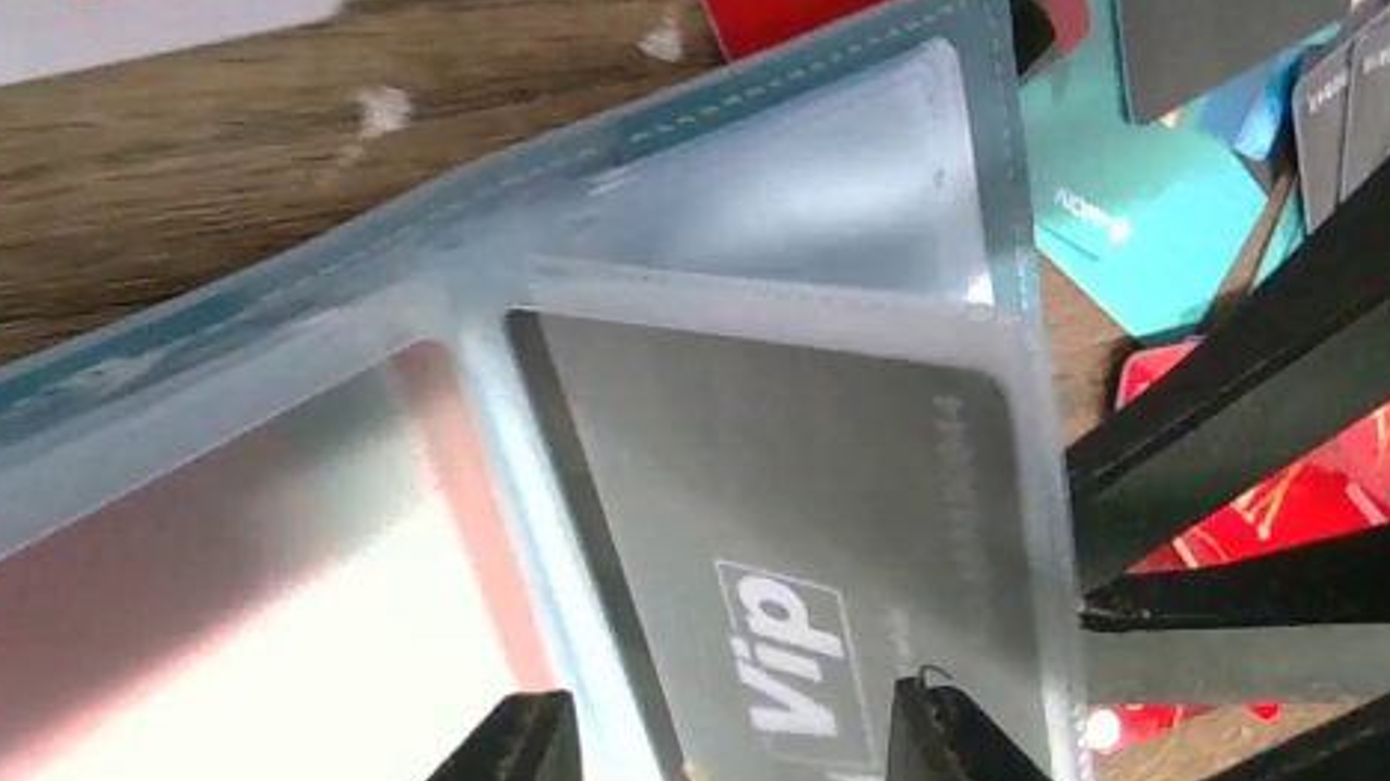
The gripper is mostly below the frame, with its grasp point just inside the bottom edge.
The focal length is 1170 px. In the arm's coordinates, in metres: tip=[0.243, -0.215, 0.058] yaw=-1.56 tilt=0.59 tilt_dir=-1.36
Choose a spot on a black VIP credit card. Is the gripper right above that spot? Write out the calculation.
Black VIP credit card: at (794, 515)
Spot straight below the gripper: (543, 565)
Error right in the image ≈ 0.013 m
Error up in the image ≈ 0.015 m
Image right, in the arm's axes = (cos(yaw), sin(yaw)) = (cos(-1.56), sin(-1.56)) = (0.011, -1.000)
Image up, in the arm's axes = (-sin(yaw), cos(yaw)) = (1.000, 0.011)
Move = error right · image right + error up · image up = 0.013 · (0.011, -1.000) + 0.015 · (1.000, 0.011) = (0.015, -0.013) m
New position = tip + move = (0.243, -0.215) + (0.015, -0.013) = (0.258, -0.228) m
Length of the move = √(0.015² + (-0.013)²) = 0.01985 m
Lined up (within 0.02 m)? 0.01985 < 0.02, so yes
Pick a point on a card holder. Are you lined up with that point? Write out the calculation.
Card holder: at (141, 613)
Spot straight below the gripper: (543, 565)
Error right in the image ≈ -0.039 m
Error up in the image ≈ 0.009 m (measured in the arm's xy plane; from this camera angle, the point appears below the landing spot)
Image right, in the arm's axes = (cos(yaw), sin(yaw)) = (cos(-1.56), sin(-1.56)) = (0.011, -1.000)
Image up, in the arm's axes = (-sin(yaw), cos(yaw)) = (1.000, 0.011)
Move = error right · image right + error up · image up = -0.039 · (0.011, -1.000) + 0.009 · (1.000, 0.011) = (0.009, 0.039) m
New position = tip + move = (0.243, -0.215) + (0.009, 0.039) = (0.252, -0.176) m
Length of the move = √(0.009² + 0.039²) = 0.040 m
Lined up (within 0.02 m)? 0.040 ≥ 0.02, so no
